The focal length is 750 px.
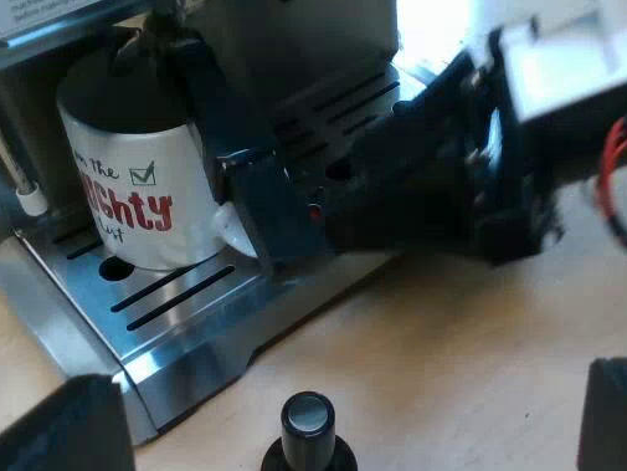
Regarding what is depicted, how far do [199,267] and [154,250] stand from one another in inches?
1.07

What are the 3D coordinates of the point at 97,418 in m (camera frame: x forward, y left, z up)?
(0.105, 0.030, -0.025)

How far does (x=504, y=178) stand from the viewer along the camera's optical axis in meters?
0.270

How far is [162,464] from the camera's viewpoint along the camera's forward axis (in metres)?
0.394

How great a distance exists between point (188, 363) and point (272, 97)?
0.198 meters

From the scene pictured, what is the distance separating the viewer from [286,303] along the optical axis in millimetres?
411

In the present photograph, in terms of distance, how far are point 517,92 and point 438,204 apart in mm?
53

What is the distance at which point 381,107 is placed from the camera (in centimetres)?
50.7

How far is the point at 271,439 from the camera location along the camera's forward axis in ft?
1.324

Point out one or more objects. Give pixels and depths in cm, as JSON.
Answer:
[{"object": "coffee machine", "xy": [3, 87], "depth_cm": 36.4}]

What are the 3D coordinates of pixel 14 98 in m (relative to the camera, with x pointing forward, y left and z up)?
(0.371, 0.144, 0.066)

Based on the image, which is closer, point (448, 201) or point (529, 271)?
point (448, 201)

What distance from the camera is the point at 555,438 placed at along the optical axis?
404mm

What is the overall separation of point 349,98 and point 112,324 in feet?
0.744

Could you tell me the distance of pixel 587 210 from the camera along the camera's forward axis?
52.2cm

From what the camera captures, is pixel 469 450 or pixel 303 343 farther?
pixel 303 343

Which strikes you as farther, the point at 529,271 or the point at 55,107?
the point at 529,271

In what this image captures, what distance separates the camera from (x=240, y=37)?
17.74 inches
